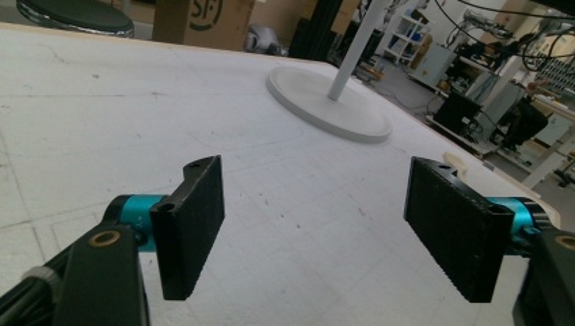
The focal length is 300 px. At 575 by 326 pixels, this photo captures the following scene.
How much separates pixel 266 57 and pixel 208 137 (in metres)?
0.332

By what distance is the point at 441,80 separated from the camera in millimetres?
4088

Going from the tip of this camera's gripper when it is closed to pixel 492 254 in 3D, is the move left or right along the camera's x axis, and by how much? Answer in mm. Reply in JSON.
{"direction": "right", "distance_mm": 38}

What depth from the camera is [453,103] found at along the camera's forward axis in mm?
2807

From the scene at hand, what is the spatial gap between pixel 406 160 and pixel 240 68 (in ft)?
0.911

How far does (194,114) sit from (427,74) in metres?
4.541

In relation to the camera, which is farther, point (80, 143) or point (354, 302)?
point (80, 143)

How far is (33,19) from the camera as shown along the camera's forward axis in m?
0.865

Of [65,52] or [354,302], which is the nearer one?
[354,302]

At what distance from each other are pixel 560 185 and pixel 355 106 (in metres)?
3.820

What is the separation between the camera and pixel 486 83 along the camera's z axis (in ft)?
10.166

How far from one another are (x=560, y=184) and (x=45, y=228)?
13.973ft

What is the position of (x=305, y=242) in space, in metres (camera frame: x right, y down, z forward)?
(0.013, 0.057, 0.210)

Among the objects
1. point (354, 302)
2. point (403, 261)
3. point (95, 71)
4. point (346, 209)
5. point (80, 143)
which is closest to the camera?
point (354, 302)

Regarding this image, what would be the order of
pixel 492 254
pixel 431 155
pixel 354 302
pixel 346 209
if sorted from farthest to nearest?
pixel 431 155 > pixel 346 209 > pixel 354 302 > pixel 492 254

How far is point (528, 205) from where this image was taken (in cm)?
7.5

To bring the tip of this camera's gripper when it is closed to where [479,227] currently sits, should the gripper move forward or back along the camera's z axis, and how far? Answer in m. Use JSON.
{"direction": "back", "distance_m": 0.046}

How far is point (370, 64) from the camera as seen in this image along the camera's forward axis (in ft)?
11.808

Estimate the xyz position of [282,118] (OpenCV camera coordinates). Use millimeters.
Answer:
(-6, -54, 362)

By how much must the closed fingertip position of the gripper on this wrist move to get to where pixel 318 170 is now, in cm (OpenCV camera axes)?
(2.1, 0.0, 18.2)

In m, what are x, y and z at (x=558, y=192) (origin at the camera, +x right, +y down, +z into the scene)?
(2.645, 0.289, 2.862)

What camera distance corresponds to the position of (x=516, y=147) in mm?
3138

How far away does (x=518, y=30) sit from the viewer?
358.0 cm

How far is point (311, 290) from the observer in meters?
0.180

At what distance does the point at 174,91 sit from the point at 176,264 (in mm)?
281

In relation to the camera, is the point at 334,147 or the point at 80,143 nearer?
the point at 80,143

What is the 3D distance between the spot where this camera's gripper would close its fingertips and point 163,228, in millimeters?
61
